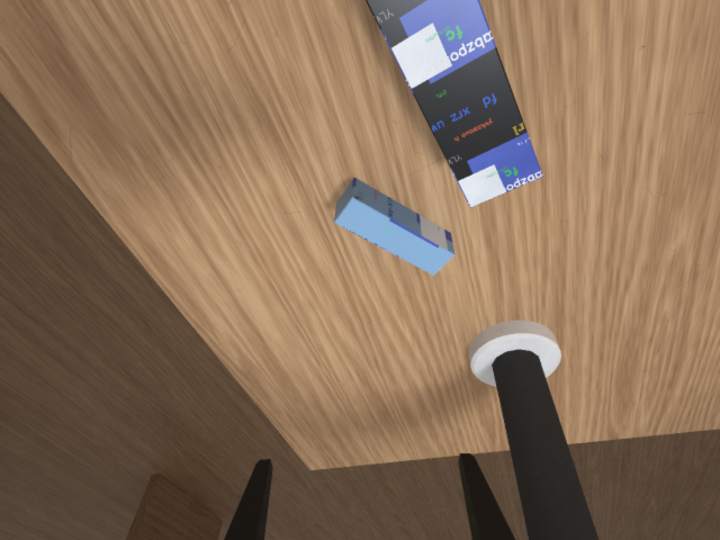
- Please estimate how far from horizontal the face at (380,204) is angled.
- ~90 degrees.
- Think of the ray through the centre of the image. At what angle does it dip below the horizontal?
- ~49 degrees.
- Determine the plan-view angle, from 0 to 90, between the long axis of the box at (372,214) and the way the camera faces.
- ~61 degrees.
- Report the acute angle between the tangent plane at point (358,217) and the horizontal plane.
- ~0 degrees.
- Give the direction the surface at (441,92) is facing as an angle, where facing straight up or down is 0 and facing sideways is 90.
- ~0 degrees.
